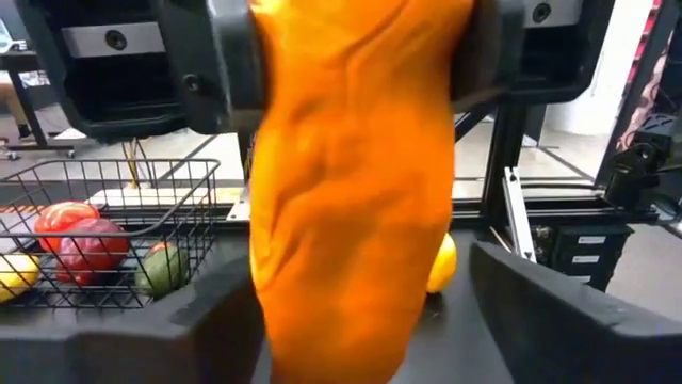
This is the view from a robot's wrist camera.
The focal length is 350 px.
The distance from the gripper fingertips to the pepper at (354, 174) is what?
53 mm
